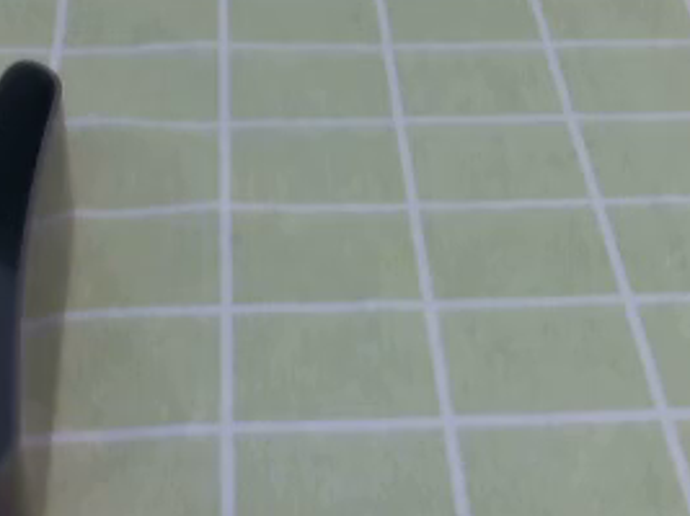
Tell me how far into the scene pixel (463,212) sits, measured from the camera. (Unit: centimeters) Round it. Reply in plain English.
The estimated depth of pixel (463,212) from the camera is 43 cm.
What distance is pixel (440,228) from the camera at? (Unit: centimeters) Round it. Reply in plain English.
The distance between the camera and pixel (440,228) comes out to 42 cm.
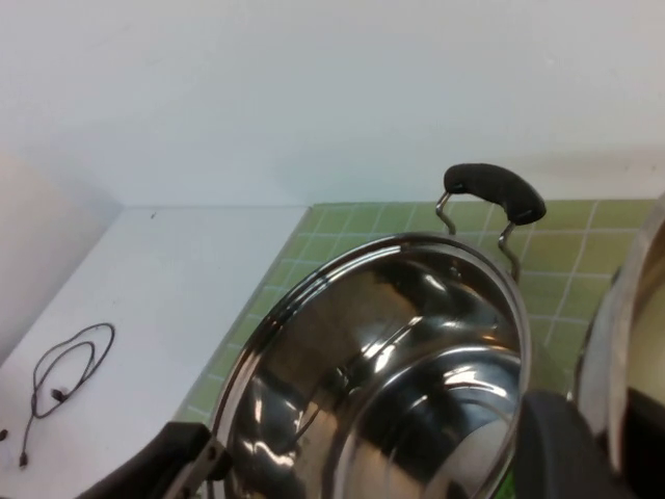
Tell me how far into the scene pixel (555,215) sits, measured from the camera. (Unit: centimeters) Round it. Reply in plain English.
The estimated depth of pixel (555,215) from the camera is 54 cm.
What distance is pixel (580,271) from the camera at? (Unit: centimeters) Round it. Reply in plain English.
The distance between the camera and pixel (580,271) comes out to 49 cm.
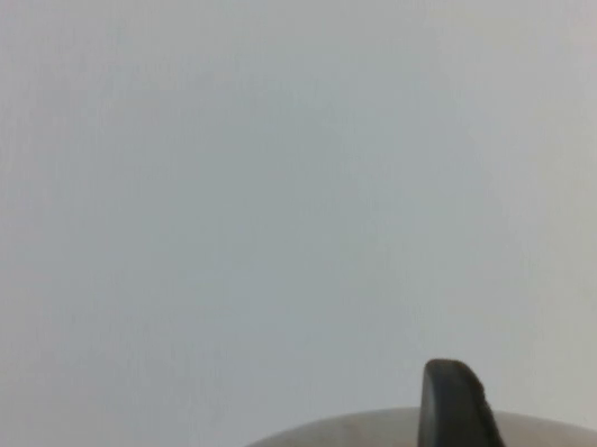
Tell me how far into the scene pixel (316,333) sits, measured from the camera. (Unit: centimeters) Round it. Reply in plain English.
The estimated depth of pixel (316,333) from the camera is 38 cm.
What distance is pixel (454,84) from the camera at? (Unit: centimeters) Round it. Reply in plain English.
The distance between the camera and pixel (454,84) comes out to 38 cm.
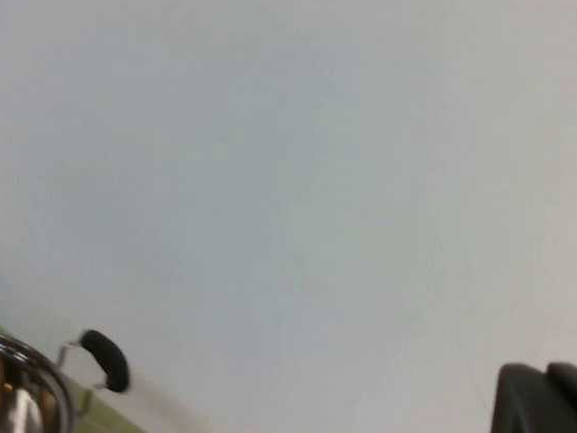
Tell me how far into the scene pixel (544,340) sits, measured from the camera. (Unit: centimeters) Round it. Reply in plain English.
The estimated depth of pixel (544,340) from the camera is 45 cm.
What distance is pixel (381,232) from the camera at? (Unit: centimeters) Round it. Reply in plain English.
The distance between the camera and pixel (381,232) comes out to 50 cm.
